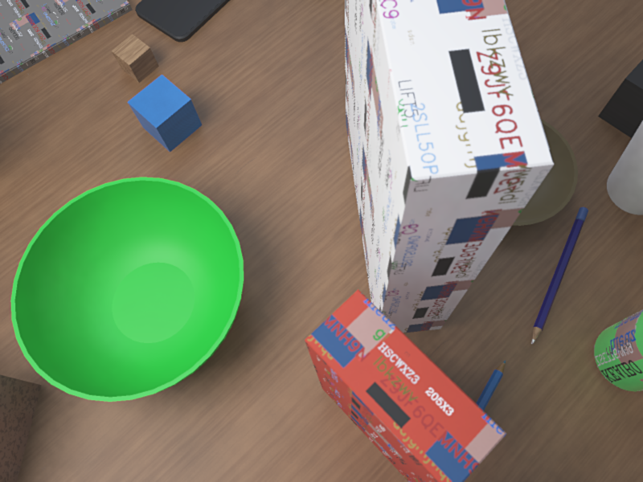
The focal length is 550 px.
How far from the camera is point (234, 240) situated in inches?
16.74

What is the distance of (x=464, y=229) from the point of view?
0.254 meters

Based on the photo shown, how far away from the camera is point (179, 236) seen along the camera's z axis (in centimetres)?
48.2

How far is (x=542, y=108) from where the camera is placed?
0.531m

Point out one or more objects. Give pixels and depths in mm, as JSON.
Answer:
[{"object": "pencil", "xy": [559, 272], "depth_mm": 462}, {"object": "block", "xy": [165, 112], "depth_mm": 499}, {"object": "box", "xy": [399, 395], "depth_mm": 253}, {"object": "cube", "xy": [135, 58], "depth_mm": 542}]

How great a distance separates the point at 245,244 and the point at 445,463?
0.295m

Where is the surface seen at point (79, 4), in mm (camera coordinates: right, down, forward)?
(-263, -257, 597)

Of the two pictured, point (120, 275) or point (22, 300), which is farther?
point (120, 275)

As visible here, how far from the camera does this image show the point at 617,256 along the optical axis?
1.550ft

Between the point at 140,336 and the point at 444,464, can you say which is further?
the point at 140,336

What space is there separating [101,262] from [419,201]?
1.139 ft

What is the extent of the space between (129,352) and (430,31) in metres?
0.354

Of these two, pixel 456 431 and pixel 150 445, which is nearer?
pixel 456 431

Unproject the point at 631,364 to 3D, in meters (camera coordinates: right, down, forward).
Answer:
(0.219, 0.087, 0.388)

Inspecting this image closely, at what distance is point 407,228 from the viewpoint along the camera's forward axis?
0.808ft

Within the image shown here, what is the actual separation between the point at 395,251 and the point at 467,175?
2.97 inches

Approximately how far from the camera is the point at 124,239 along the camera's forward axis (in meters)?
0.483

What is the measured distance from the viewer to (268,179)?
1.694 ft
